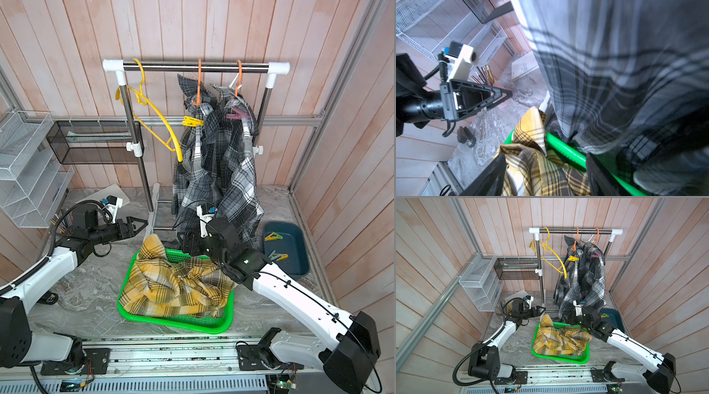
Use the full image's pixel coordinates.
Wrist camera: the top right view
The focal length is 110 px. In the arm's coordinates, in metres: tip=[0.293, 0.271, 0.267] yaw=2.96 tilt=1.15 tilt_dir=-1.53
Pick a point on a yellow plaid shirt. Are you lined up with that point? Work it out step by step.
Yellow plaid shirt: pixel (531, 129)
Going straight down, the gripper lands at: (581, 172)
Error right in the picture ≈ -0.102 m
Error up in the picture ≈ 0.085 m
Picture right, in the arm's axes = (cos(yaw), sin(yaw)) = (cos(2.96), sin(2.96)) = (-0.984, 0.181)
Picture up, in the arm's axes = (-sin(yaw), cos(yaw)) = (-0.181, -0.984)
Move = error right × picture right + error up × picture up = -0.102 × (-0.984, 0.181) + 0.085 × (-0.181, -0.984) = (0.085, -0.102) m
New position = tip + move = (0.293, 0.271) + (0.085, -0.102) = (0.378, 0.169) m
Distance to move = √(0.085² + (-0.102)²) = 0.133 m
Lined up (within 0.02 m)? 0.133 ≥ 0.02, so no
